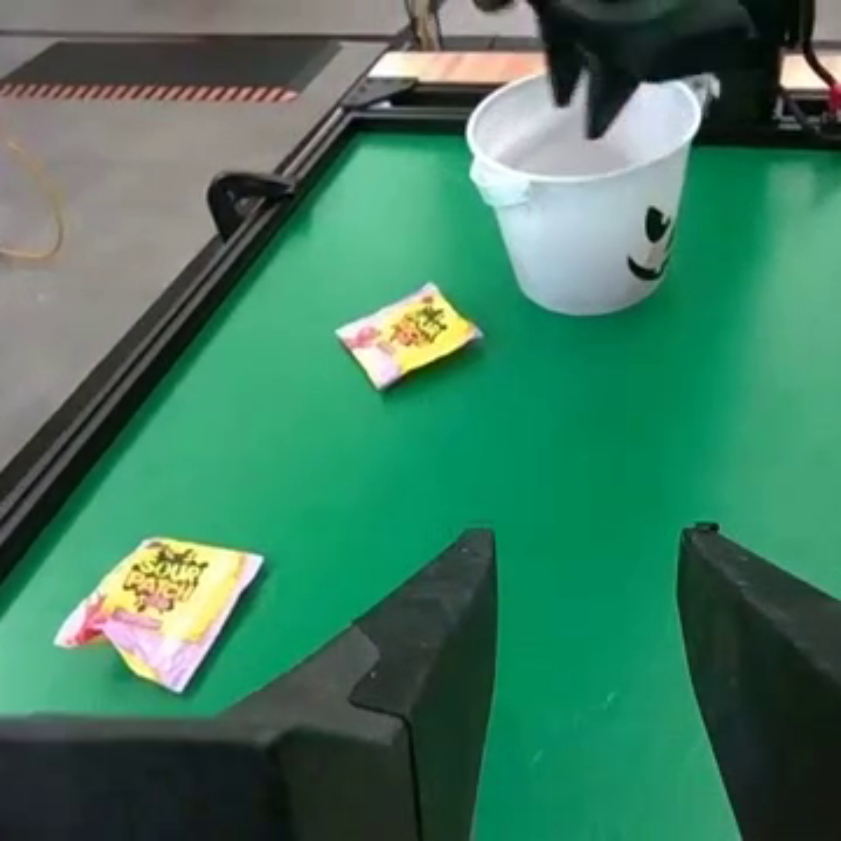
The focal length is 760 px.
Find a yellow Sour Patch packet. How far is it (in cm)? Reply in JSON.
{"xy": [416, 330], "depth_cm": 51.7}
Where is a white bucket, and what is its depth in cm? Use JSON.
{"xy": [578, 195], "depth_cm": 44.0}
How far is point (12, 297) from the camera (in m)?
2.16
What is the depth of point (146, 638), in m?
0.38
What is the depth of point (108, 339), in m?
1.98
